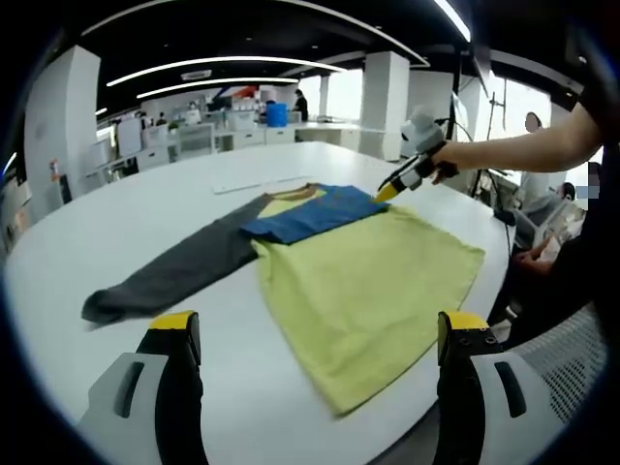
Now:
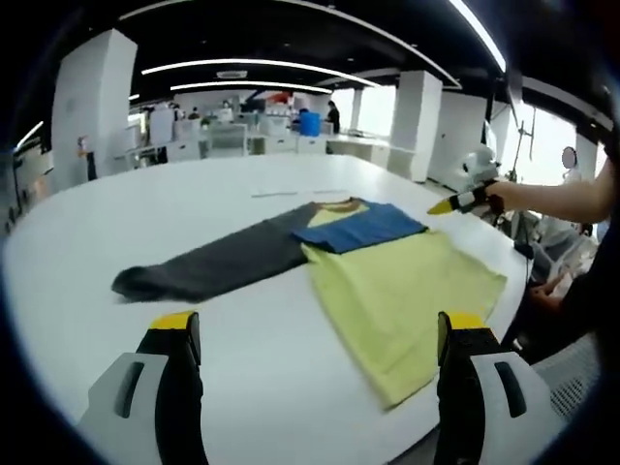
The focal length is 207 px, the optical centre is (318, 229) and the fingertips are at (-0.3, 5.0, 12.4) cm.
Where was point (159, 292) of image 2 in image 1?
[121, 313]
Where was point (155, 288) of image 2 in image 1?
[117, 309]
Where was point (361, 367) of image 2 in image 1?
[307, 371]
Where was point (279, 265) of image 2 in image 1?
[229, 265]
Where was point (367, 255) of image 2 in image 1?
[319, 242]
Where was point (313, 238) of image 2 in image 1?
[262, 231]
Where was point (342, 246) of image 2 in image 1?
[291, 236]
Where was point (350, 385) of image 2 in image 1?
[298, 391]
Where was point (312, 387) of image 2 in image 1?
[261, 393]
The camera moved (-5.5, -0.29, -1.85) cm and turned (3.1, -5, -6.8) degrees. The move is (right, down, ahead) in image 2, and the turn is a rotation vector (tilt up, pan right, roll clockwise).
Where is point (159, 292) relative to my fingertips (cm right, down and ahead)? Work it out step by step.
Match in image 1: (121, 313)
Lens distortion: too large to triangulate
Estimated depth ≈ 20.2 cm
Right of the camera ≈ -21.1 cm
Down from the camera ≈ 8.4 cm
From the fingertips = (right, down, depth) - fingertips = (-21.1, 8.4, 20.2) - (-0.3, 5.0, 12.4) = (-20.8, 3.4, 7.8) cm
Is that point where the fingertips would close? no
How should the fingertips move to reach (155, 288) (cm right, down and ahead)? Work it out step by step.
Match in image 1: (117, 309)
Lens distortion: too large to triangulate
Estimated depth ≈ 20.3 cm
Right of the camera ≈ -21.9 cm
Down from the camera ≈ 7.9 cm
From the fingertips = (right, down, depth) - fingertips = (-21.9, 7.9, 20.3) - (-0.3, 5.0, 12.4) = (-21.6, 2.9, 7.9) cm
Is that point where the fingertips would close? no
